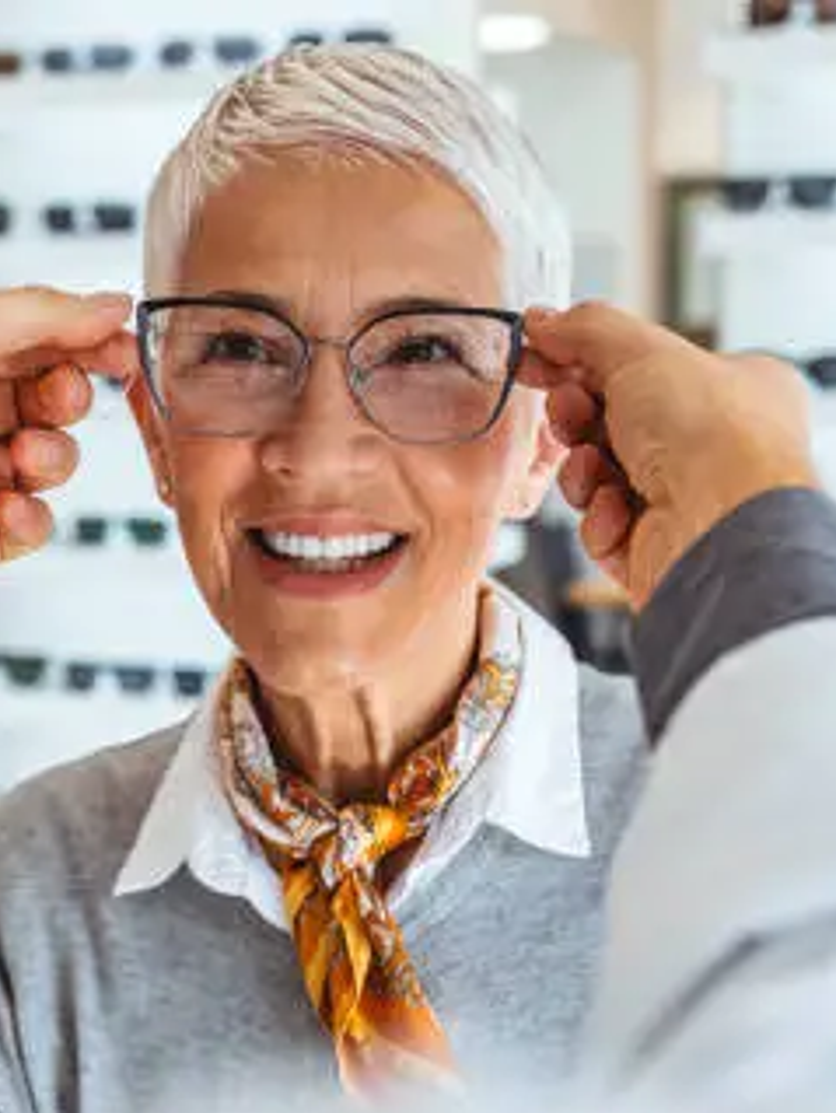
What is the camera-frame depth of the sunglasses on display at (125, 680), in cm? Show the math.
Edge pixels: (59, 676), (206, 683)
Real size parallel to the image plane ≈ 29.5 cm
Apparent size = √((206 - 59)² + (683 - 676)²) = 147 px
Focal length ≈ 1760 px
Distance = focal length · real size / apparent size = 1760 · 29.5 / 147 = 353.2 cm
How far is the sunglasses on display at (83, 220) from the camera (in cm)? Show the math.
Edge pixels: (40, 219), (136, 218)
Real size parallel to the image plane ≈ 18.7 cm
Apparent size = √((136 - 40)² + (219 - 218)²) = 96 px
Distance = focal length · real size / apparent size = 1760 · 18.7 / 96 = 342.8 cm
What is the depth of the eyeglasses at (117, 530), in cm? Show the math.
Edge pixels: (67, 531), (168, 533)
Real size parallel to the image plane ≈ 19.9 cm
Apparent size = √((168 - 67)² + (533 - 531)²) = 101 px
Distance = focal length · real size / apparent size = 1760 · 19.9 / 101 = 346.8 cm
